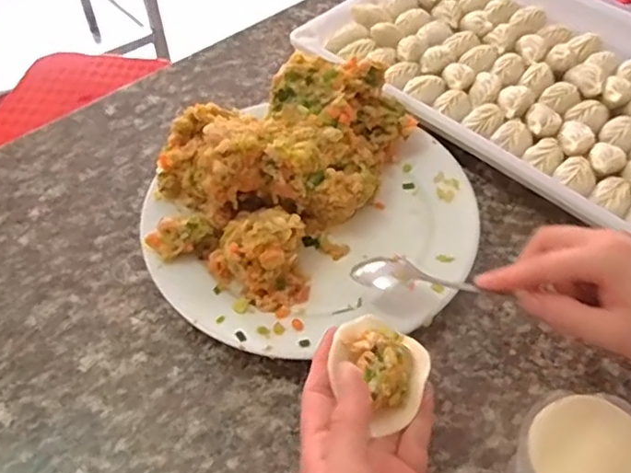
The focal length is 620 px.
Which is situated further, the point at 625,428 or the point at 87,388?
the point at 87,388

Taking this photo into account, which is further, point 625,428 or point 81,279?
point 81,279

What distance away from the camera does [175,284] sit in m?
0.43

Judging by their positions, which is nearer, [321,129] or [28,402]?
[28,402]

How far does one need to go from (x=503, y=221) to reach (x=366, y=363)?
21.1 centimetres

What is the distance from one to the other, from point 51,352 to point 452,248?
0.29 metres

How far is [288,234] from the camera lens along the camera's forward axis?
42.4 cm

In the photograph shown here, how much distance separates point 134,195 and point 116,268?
0.07 m

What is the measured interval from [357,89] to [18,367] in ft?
1.03

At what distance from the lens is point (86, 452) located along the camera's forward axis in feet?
1.26

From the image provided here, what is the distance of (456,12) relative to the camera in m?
0.61

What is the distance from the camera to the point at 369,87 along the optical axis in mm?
482

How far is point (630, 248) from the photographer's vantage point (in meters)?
0.34

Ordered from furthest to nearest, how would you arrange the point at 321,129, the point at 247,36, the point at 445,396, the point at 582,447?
1. the point at 247,36
2. the point at 321,129
3. the point at 445,396
4. the point at 582,447

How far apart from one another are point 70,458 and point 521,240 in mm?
351

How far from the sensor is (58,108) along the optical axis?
101.3 centimetres

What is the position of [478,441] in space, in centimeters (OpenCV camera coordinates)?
(10.1, 12.7, 38.5)

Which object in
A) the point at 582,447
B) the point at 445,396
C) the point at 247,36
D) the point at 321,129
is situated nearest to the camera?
the point at 582,447

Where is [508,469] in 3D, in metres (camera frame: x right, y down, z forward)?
(0.117, 0.141, 0.374)

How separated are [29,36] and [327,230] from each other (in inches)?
68.29

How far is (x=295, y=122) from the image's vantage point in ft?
1.54

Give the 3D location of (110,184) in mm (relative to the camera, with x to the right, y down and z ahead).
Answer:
(-173, -44, 523)

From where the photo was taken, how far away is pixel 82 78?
41.52 inches
